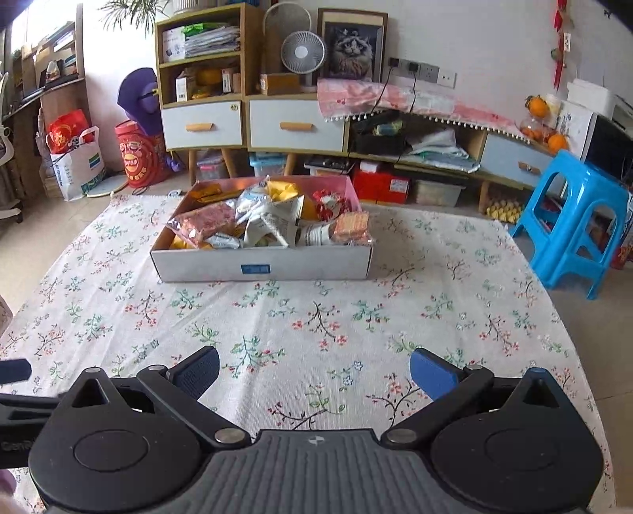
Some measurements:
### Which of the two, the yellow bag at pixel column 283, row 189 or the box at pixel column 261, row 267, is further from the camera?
the yellow bag

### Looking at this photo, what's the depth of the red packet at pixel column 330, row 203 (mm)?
360mm

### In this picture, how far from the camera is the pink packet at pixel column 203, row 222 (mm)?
304mm

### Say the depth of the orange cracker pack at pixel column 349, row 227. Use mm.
302mm

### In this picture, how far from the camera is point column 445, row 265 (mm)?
369mm

